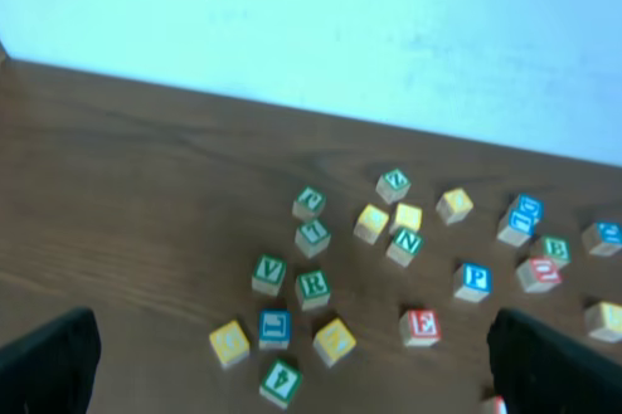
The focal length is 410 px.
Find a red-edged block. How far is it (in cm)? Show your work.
Position in the image: (419, 330)
Edge pixels: (399, 327), (440, 327)
Span in pixels = 440 - 399 = 41 px
Actual span ≈ 4.1 cm
Distance = focal length · actual span / span in pixels = 410 · 4.1 / 41 = 41.0 cm
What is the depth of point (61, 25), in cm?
60.3
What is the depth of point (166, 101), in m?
0.633
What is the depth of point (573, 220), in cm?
55.8
